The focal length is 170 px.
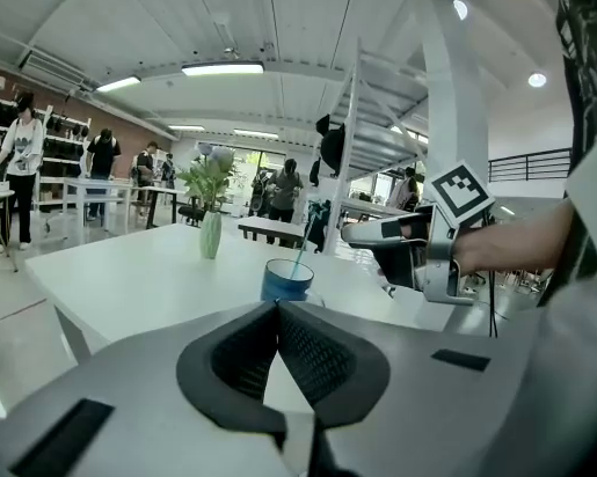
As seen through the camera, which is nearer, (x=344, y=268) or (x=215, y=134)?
(x=344, y=268)

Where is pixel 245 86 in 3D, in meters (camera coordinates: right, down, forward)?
(-1.002, -3.071, 2.652)

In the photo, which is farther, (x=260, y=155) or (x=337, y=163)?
(x=260, y=155)

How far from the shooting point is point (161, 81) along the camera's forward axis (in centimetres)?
216.0

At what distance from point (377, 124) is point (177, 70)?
133.09 inches

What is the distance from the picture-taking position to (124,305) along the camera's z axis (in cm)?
20.1

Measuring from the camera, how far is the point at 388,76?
0.880 meters

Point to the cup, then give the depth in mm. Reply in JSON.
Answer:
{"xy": [286, 281], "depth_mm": 251}

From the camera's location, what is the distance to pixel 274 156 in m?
4.708

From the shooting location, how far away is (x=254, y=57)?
1817 mm

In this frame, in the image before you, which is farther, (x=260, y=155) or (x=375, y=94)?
(x=260, y=155)

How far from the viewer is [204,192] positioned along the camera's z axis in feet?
1.355

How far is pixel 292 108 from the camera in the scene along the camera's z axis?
3.490m

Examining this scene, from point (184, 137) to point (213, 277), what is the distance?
6062 mm

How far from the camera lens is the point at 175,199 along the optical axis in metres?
2.727

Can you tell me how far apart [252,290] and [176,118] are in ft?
19.961

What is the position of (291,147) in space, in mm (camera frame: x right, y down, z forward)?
(-158, -2653, 4698)

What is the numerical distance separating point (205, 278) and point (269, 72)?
10.250 ft
